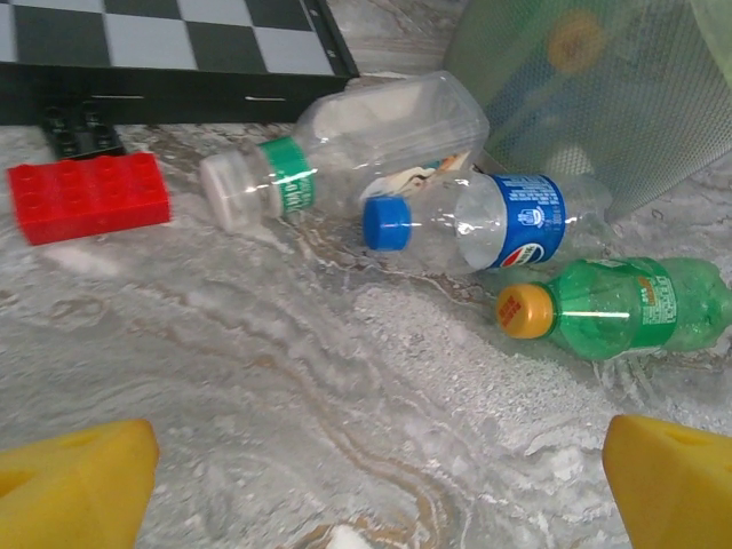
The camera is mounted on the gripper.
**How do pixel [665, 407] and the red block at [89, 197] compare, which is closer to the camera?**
the red block at [89, 197]

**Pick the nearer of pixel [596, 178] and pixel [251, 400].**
pixel [251, 400]

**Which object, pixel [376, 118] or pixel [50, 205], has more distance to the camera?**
pixel [376, 118]

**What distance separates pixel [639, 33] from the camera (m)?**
0.226m

